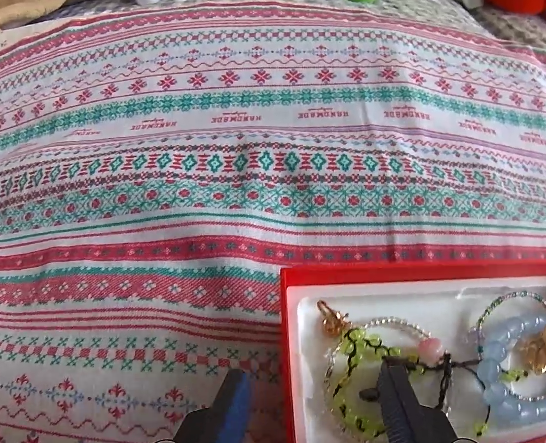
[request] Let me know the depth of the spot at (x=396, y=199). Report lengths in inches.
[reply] roughly 9.5 in
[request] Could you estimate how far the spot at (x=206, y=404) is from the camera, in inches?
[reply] roughly 6.5 in
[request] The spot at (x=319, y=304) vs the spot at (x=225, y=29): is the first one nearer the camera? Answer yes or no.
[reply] yes
